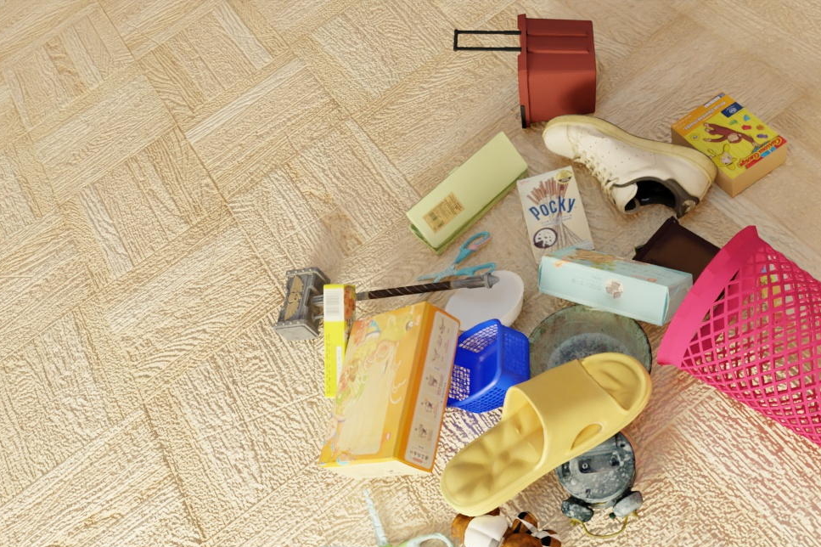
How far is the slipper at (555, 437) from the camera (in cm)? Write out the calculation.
Opposite edges: (440, 491), (643, 366)
True size across the line of sight: about 26.1 cm
Apparent size = sqrt((643 - 440)^2 + (491 - 366)^2) = 238 px
Focal length: about 780 px
Depth = focal length * true size / apparent size = 780 * 26.1 / 238 = 85.5 cm
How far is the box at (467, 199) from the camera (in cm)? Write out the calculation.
Opposite edges: (418, 236), (517, 150)
True size across the line of sight: about 18.8 cm
Apparent size = sqrt((517 - 418)^2 + (236 - 150)^2) = 131 px
Depth = focal length * true size / apparent size = 780 * 18.8 / 131 = 111.9 cm
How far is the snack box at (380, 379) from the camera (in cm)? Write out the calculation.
Opposite edges: (409, 306), (373, 477)
True size across the line of sight: about 21.3 cm
Apparent size = sqrt((409 - 373)^2 + (477 - 306)^2) = 175 px
Depth = focal length * true size / apparent size = 780 * 21.3 / 175 = 94.9 cm
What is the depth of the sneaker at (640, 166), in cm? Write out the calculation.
Opposite edges: (542, 134), (709, 188)
True size across the line of sight: about 23.6 cm
Apparent size = sqrt((709 - 542)^2 + (188 - 134)^2) = 176 px
Depth = focal length * true size / apparent size = 780 * 23.6 / 176 = 104.6 cm
